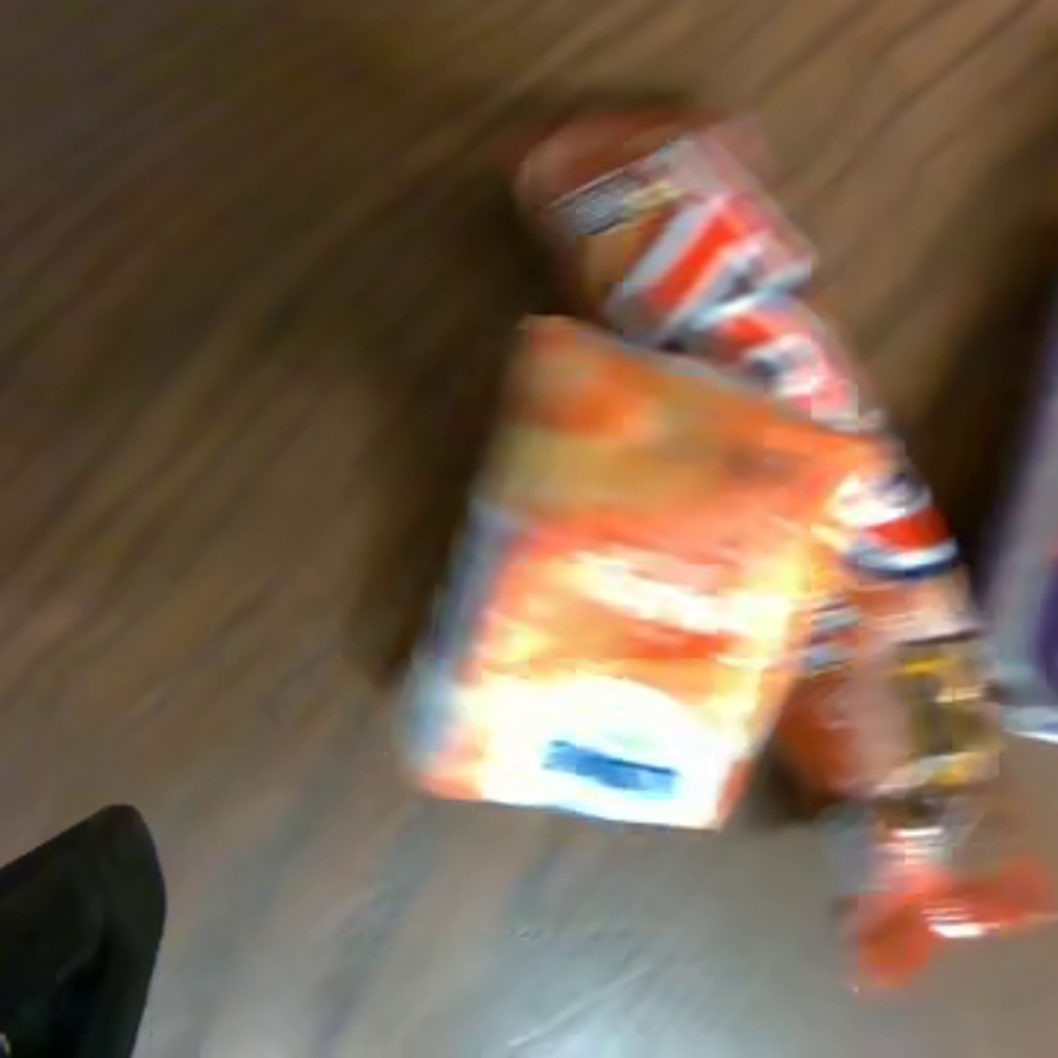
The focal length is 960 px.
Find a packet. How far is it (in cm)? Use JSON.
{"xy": [606, 659], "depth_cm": 15.1}
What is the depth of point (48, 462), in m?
0.161
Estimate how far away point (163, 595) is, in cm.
16.6
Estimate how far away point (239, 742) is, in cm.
17.0
